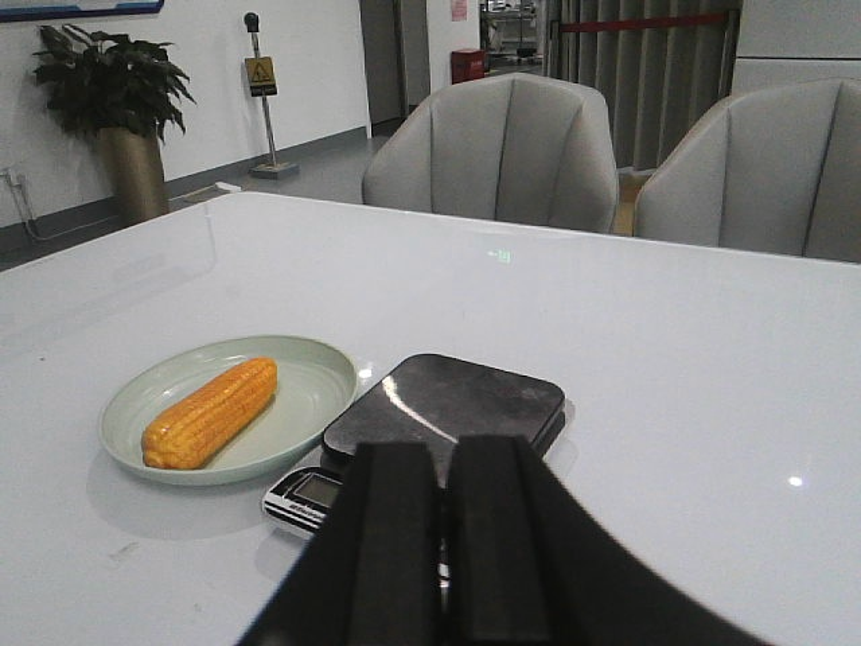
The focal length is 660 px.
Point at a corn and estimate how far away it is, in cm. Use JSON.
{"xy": [190, 431], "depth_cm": 46.6}
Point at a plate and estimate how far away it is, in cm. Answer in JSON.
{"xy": [318, 382], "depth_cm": 57.3}
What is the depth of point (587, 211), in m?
1.103
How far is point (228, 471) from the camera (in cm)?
44.2
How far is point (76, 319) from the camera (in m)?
0.750
